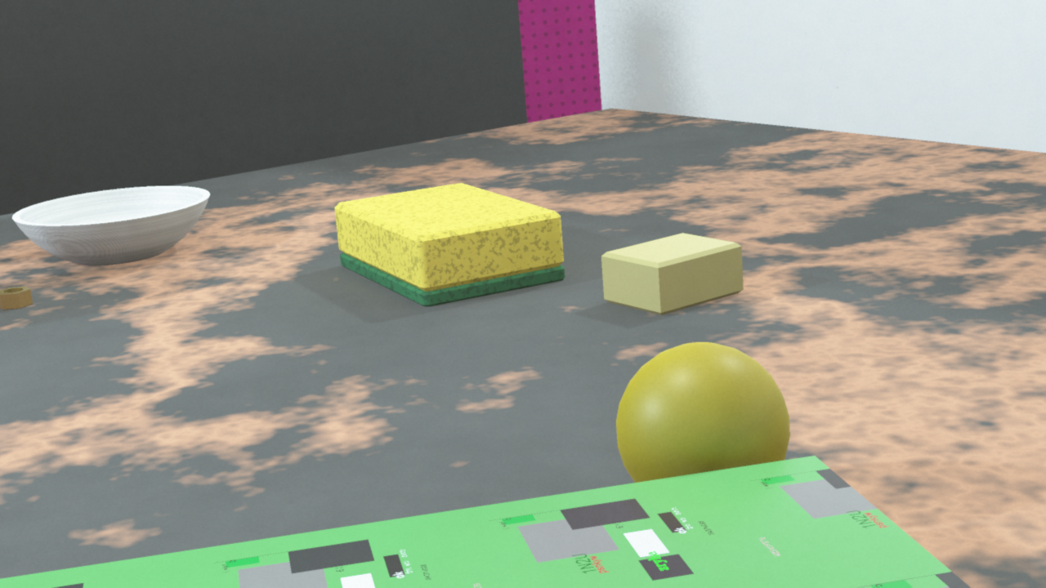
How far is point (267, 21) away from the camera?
111.8 centimetres

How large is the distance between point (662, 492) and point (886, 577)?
0.213 ft

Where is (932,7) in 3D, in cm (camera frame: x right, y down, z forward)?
(22.7, -15.9, 87.4)

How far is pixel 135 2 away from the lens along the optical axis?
3.482 ft

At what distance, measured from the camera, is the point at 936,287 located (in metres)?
0.585

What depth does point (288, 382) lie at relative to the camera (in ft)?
1.744

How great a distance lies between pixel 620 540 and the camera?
1.086ft

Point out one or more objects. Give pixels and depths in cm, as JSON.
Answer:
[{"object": "ball", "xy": [700, 414], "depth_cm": 37.0}, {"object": "sponge", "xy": [450, 242], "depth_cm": 61.4}]

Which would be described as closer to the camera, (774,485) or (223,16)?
(774,485)

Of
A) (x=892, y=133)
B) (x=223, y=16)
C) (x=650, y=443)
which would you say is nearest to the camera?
(x=650, y=443)

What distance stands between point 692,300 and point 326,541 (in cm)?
26.8

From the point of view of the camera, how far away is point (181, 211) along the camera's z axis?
73.0cm

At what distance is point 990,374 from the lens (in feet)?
1.581

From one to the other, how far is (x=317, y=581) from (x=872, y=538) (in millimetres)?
114

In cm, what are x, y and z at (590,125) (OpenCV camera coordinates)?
(4.5, -11.3, 105.8)

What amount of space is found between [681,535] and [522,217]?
0.310 metres

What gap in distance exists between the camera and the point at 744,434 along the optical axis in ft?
1.216

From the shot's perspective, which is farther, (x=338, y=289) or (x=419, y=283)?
(x=338, y=289)
